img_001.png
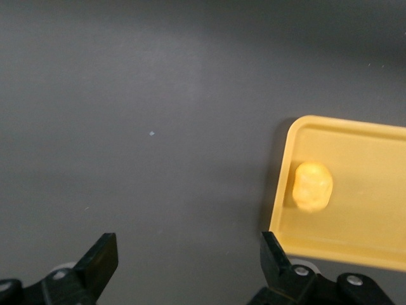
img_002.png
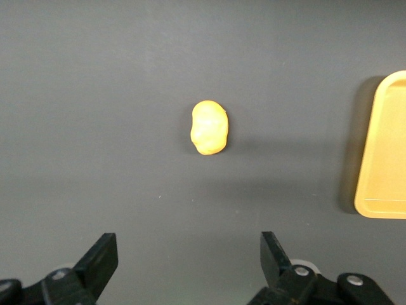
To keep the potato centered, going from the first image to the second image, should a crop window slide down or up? Up
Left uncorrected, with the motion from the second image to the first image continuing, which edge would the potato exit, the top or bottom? Bottom
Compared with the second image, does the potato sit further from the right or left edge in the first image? Left
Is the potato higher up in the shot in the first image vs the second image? No
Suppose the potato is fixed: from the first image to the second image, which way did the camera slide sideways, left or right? Right
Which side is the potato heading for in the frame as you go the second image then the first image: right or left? Right
